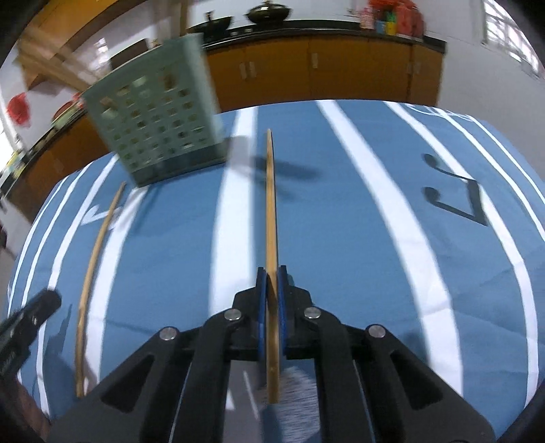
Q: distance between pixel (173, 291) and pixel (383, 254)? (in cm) Roughly 14.9 centimetres.
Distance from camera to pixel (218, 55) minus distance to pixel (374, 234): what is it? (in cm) 75.6 centimetres, approximately.
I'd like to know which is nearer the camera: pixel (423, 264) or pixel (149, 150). Pixel (423, 264) is closest.
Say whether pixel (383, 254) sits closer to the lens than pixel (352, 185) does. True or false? True.
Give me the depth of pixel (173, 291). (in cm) Depth: 13.3 centimetres.
